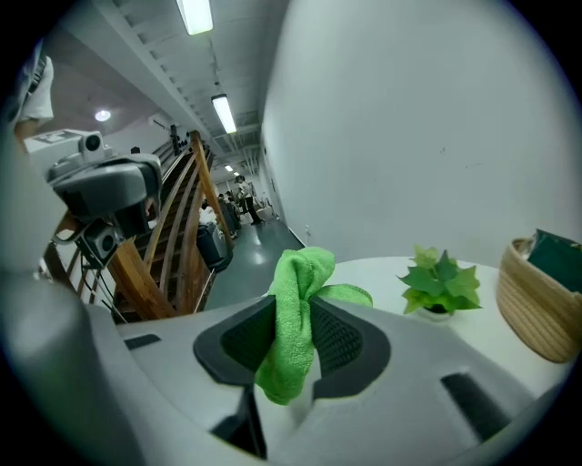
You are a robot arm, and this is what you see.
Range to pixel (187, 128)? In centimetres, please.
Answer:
roughly 176.8 cm
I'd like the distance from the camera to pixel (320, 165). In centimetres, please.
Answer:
roughly 82.5 cm
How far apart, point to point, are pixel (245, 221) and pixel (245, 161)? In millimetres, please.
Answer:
roughly 1822 mm
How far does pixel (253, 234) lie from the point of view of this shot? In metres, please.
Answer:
roughly 3.123 m
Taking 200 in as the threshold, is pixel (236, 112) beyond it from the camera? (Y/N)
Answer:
N
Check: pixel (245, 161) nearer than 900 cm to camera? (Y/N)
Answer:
Y
